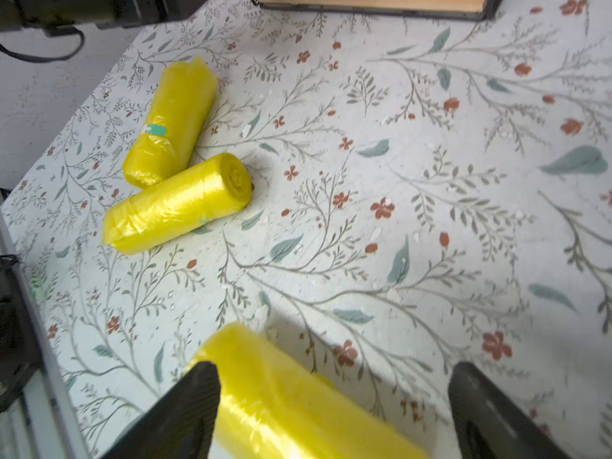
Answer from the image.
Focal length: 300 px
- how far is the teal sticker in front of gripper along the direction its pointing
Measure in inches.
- approximately 9.2 inches
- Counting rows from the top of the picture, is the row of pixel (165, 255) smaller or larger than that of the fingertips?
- smaller
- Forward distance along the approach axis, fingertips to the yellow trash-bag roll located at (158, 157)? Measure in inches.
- approximately 8.5 inches
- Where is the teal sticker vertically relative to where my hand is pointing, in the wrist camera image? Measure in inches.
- up 0.8 inches
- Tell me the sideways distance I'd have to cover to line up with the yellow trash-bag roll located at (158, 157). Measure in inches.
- left 6.7 inches
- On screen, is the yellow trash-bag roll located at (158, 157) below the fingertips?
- no
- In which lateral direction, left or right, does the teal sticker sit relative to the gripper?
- left
